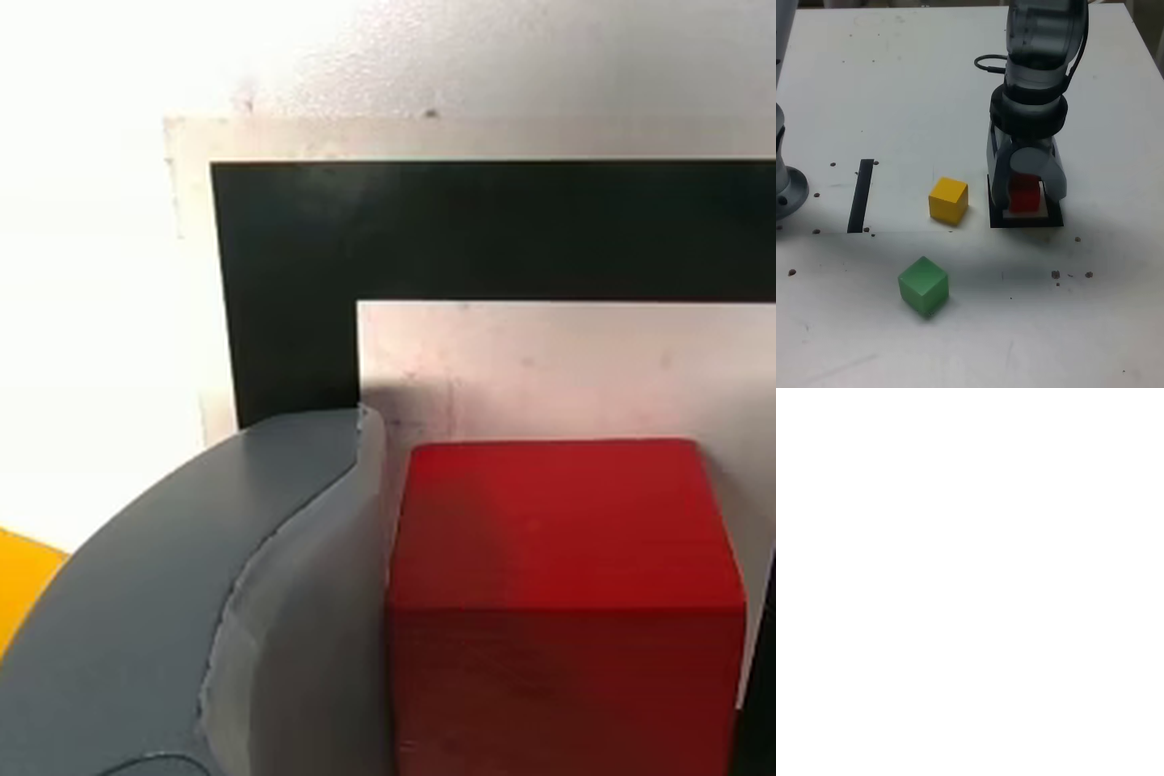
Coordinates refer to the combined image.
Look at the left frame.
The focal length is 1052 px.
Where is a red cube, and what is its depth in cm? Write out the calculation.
Position in the image: (565, 626)
Opposite edges: (387, 638), (744, 632)
Apparent size = sqrt((744 - 387)^2 + (638 - 632)^2) = 357 px
Actual size: about 4.0 cm
Depth = focal length * actual size / apparent size = 1052 * 4.0 / 357 = 11.8 cm
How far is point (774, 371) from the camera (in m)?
0.141
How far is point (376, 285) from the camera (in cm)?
14.0
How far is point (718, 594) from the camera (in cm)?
11.6
